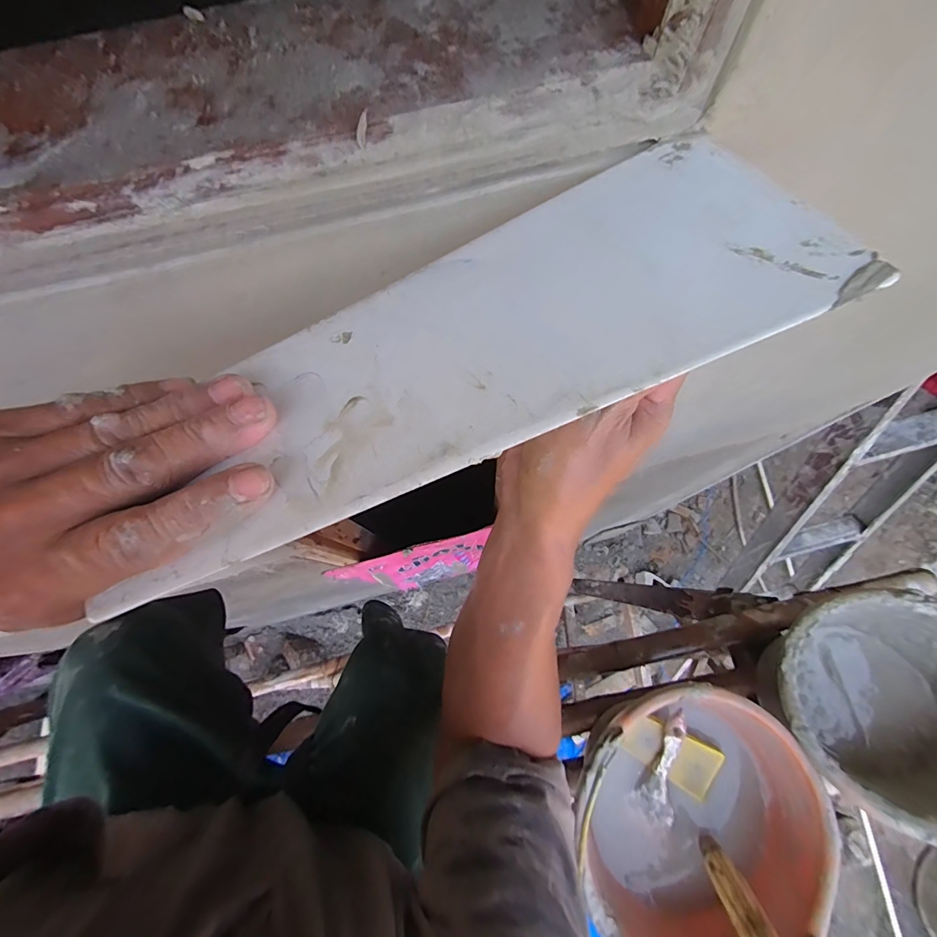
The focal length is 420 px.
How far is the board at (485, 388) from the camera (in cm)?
16.5
